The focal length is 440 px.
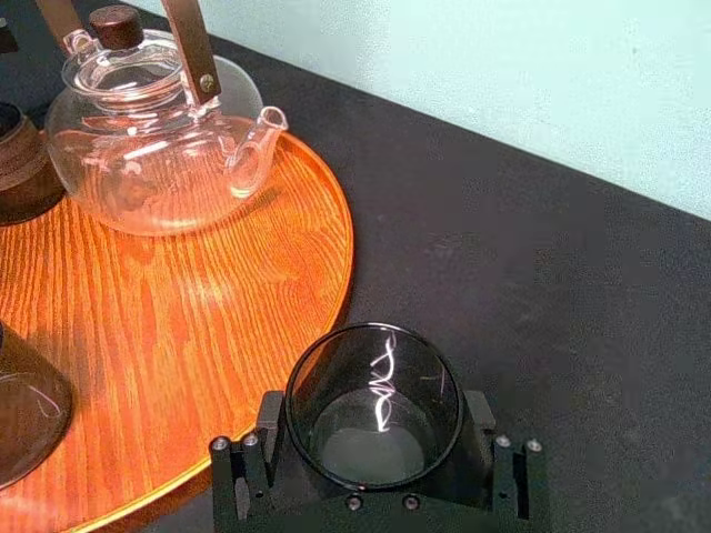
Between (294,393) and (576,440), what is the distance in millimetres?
134

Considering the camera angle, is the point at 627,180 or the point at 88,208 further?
the point at 627,180

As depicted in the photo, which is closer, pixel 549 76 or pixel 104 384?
pixel 104 384

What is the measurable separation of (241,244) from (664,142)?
29.5 cm

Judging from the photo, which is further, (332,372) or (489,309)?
(489,309)

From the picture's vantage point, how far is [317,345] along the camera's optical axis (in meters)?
0.18

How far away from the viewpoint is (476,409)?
16.6 cm

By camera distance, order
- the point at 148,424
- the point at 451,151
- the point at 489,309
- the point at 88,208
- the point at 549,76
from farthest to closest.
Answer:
the point at 451,151, the point at 549,76, the point at 88,208, the point at 489,309, the point at 148,424

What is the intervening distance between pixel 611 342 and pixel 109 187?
0.30m

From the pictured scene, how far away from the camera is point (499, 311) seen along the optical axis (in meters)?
0.25

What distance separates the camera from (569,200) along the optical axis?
312mm

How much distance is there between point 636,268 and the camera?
0.27m

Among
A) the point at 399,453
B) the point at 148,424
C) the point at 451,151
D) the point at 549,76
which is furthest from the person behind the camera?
the point at 451,151

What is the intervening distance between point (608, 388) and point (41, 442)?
27.4cm

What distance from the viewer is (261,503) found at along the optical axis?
5.42 inches

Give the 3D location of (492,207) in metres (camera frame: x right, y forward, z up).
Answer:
(0.096, 0.310, 0.047)

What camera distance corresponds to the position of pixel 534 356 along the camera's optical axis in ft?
0.77

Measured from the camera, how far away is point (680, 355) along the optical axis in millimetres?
231

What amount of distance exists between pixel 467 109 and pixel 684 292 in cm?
21.7

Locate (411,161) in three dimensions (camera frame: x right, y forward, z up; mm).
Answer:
(42, 348, 89)

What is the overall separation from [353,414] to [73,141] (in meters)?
0.23

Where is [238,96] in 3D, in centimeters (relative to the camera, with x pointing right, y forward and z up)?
(-7.4, 27.1, 11.0)

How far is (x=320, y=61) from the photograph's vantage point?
445 mm
